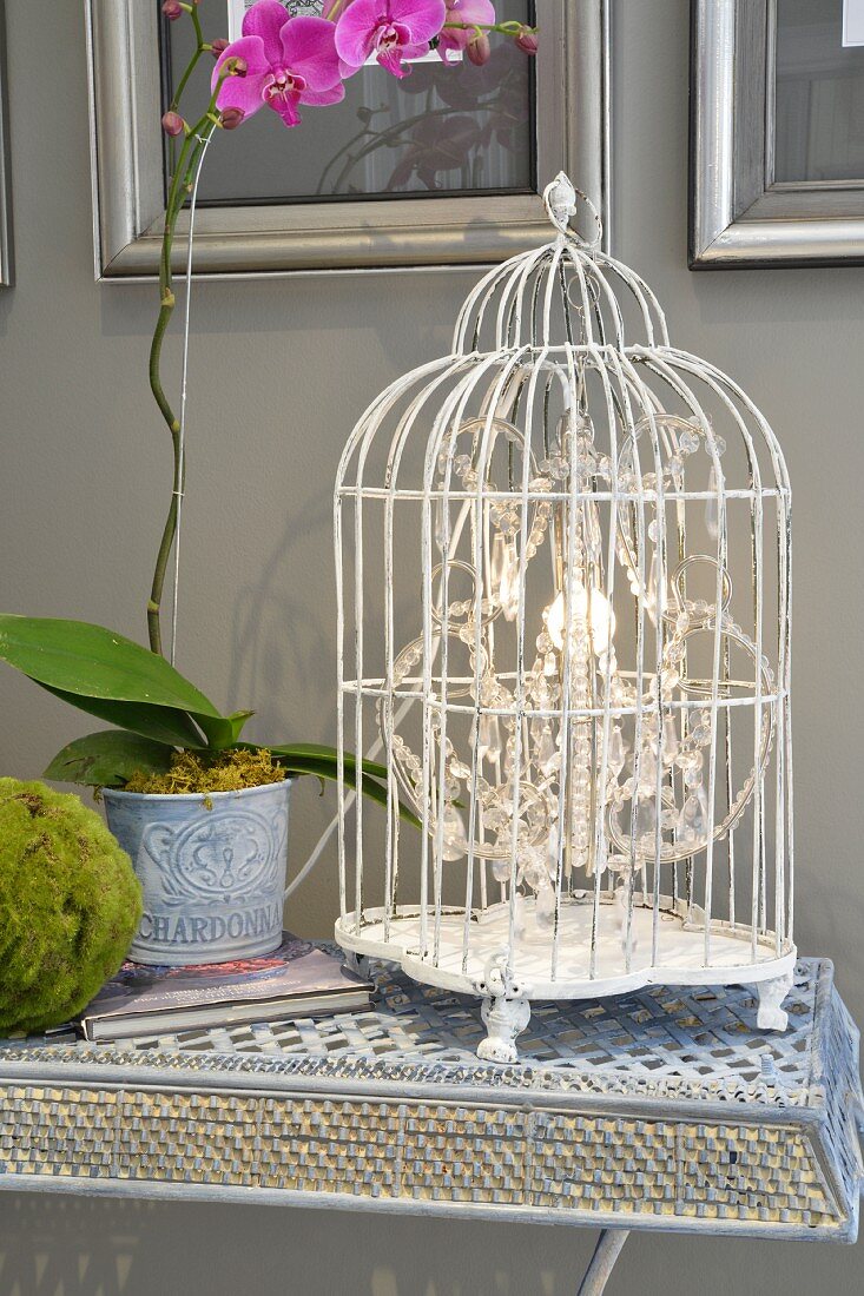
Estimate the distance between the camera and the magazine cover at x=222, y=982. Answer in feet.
approx. 4.1 feet
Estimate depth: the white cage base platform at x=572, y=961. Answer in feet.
approx. 3.9 feet
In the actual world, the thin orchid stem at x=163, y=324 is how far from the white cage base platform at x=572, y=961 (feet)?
approx. 1.7 feet
